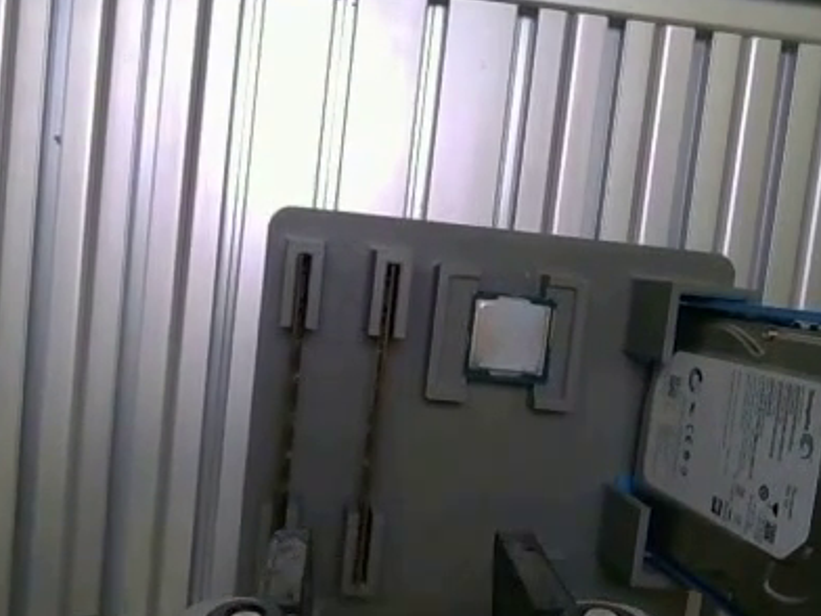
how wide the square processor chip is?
About 32 mm across.
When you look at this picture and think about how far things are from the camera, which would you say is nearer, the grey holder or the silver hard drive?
The silver hard drive.
